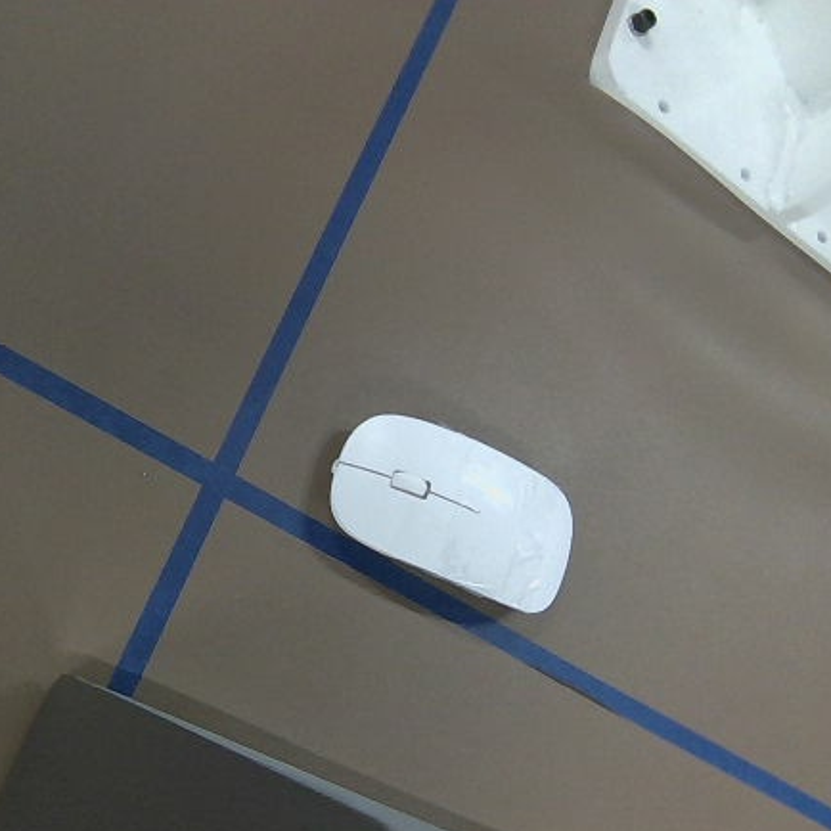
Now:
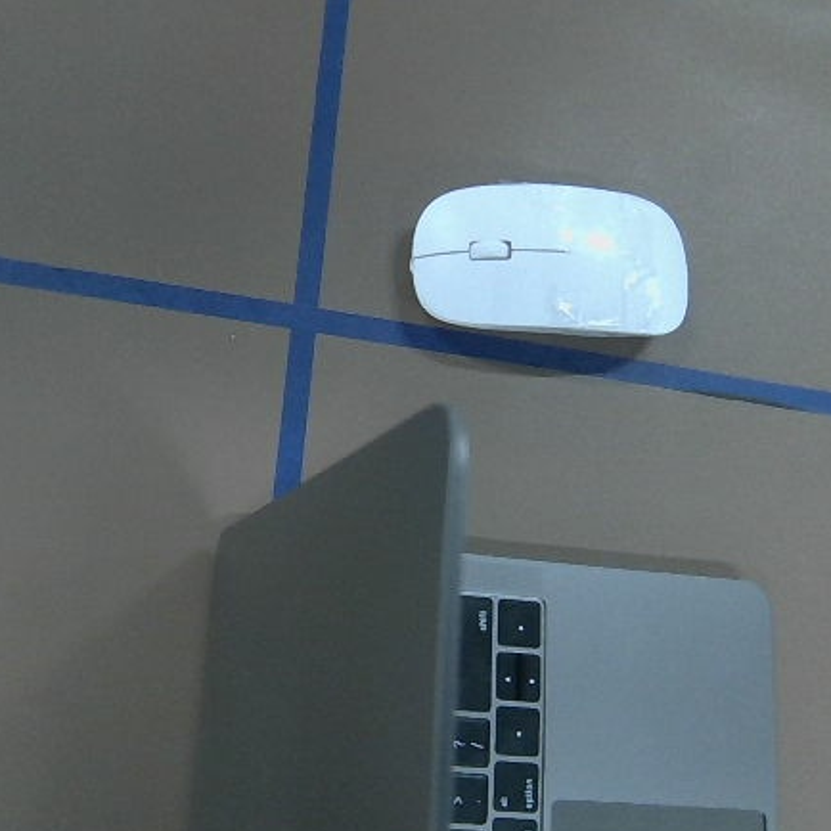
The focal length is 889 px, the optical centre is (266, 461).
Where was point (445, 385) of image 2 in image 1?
[325, 591]
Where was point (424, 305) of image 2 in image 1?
[334, 510]
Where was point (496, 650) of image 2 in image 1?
out of view
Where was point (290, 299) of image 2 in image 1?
[211, 456]
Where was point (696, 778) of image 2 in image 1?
out of view
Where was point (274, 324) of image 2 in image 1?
[188, 476]
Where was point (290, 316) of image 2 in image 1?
[205, 473]
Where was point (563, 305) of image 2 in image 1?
[457, 559]
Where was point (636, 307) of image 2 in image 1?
[517, 582]
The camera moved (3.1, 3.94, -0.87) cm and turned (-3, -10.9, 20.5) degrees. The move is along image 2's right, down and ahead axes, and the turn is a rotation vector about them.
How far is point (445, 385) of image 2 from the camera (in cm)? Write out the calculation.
Match in image 1: (325, 591)
Lens distortion: small
With the camera's turn undone = (325, 591) rotated by (3, 10.9, -20.5) degrees = (530, 488)
Shift in y = 488 - 385 = 103 px
Pixels from centre = 488 - 461 = 27 px
Depth = (focal length * move down - pixels from centre * move ahead) / shift = (889 * 3.94 - 27 * (-0.87)) / 103 = (3502.66 - (-23.49)) / 103 = 3526.15 / 103 = 34.2 cm
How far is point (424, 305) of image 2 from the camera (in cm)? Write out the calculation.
Match in image 1: (334, 510)
Lens distortion: small
With the camera's turn undone = (334, 510) rotated by (3, 10.9, -20.5) degrees = (510, 407)
Shift in y = 407 - 305 = 102 px
Pixels from centre = 407 - 461 = -54 px
Depth = (focal length * move down - pixels from centre * move ahead) / shift = (889 * 3.94 - (-54) * (-0.87)) / 102 = (3502.66 - 46.98) / 102 = 3455.68 / 102 = 33.9 cm
